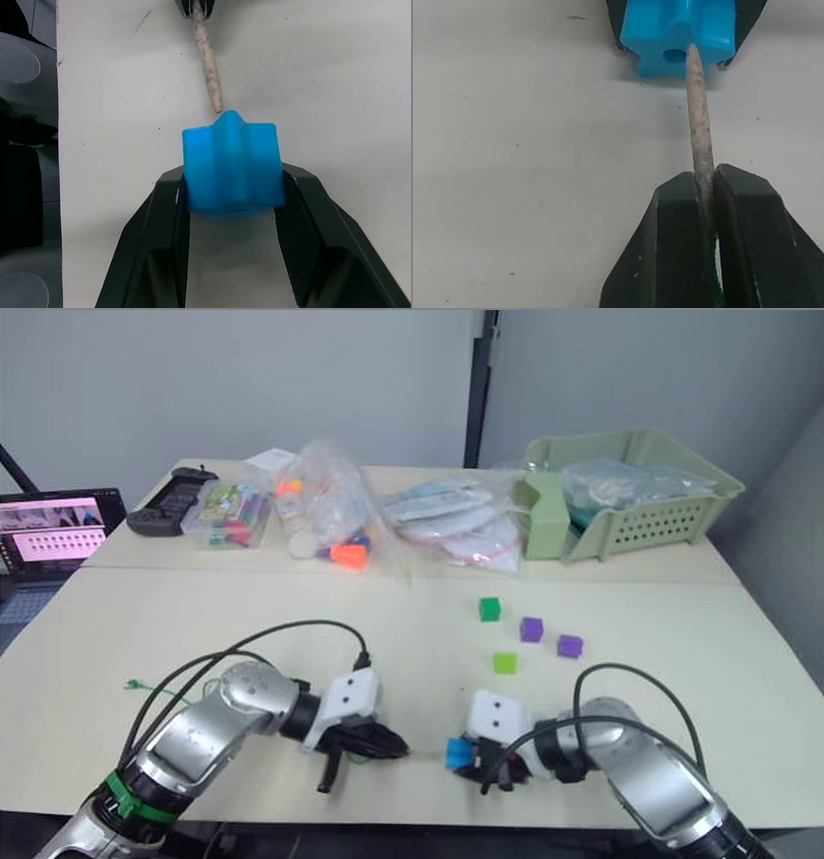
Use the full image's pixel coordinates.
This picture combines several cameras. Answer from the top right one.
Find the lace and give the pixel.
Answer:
[698,115]

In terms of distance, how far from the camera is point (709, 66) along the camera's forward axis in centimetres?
14.9

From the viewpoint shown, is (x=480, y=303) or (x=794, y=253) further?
(x=480, y=303)

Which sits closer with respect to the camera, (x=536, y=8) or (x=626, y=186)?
(x=626, y=186)

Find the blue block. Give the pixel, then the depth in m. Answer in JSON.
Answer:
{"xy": [680, 11], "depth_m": 0.123}

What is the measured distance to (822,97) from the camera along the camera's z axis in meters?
0.144

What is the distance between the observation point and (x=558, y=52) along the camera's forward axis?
15.0 cm

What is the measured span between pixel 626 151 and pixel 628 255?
0.208 feet

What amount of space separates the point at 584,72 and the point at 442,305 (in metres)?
0.077

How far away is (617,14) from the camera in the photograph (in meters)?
0.142

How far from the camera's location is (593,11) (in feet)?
0.519

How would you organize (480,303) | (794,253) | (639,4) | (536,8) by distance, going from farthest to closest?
(536,8) → (639,4) → (480,303) → (794,253)

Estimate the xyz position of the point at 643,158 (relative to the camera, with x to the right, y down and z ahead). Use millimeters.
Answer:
(8, 1, 133)

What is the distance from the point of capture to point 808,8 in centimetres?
16.2

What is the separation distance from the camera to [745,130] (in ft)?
0.451

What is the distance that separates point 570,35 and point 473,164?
0.054 meters

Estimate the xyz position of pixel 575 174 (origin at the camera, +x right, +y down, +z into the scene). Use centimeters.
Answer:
(-1.2, 0.6, 13.1)

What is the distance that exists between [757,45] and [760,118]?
3.0cm

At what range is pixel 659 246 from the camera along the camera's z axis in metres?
0.069
